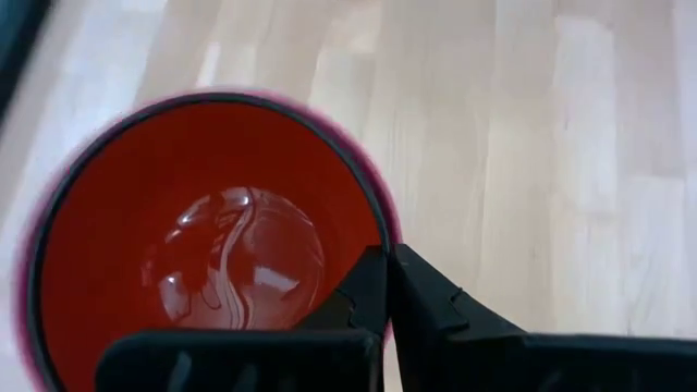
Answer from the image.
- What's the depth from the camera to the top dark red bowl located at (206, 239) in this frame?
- The camera is separated from the top dark red bowl located at (206, 239) by 134 millimeters.
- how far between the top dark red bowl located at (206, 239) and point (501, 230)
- A string stretched from the top dark red bowl located at (206, 239) to point (501, 230) would measure 200 millimeters.
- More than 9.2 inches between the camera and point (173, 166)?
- nope
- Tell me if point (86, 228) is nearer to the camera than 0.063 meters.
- nope
